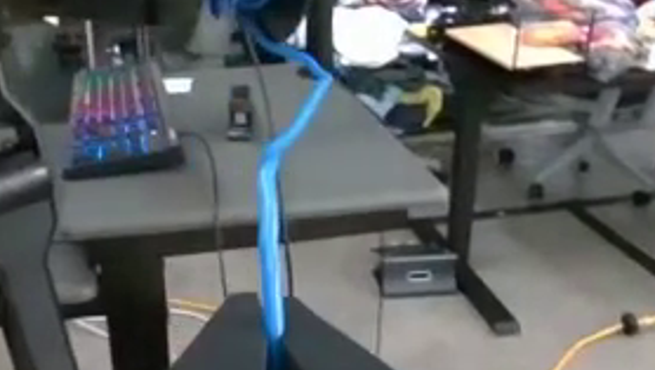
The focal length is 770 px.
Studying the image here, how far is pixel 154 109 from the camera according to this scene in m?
1.10

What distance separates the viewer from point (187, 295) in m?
2.50

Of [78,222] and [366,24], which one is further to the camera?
[366,24]

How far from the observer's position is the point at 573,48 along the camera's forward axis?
7.049 ft

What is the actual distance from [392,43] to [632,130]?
125.9 cm

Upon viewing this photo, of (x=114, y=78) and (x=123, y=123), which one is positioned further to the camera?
(x=114, y=78)

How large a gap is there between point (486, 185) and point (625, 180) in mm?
534

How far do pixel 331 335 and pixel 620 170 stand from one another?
3.49 metres

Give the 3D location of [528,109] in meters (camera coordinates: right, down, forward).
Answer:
(0.869, -0.334, 3.579)

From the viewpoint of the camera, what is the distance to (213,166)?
967 mm

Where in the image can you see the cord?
(269, 241)

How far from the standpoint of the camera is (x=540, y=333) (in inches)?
93.47

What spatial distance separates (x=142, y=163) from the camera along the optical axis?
0.95 metres

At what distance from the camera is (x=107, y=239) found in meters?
0.83

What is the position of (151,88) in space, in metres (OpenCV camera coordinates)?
(-0.282, -0.155, 1.191)

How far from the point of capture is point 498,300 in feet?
8.06

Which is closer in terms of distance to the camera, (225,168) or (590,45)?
(225,168)

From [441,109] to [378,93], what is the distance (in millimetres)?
256
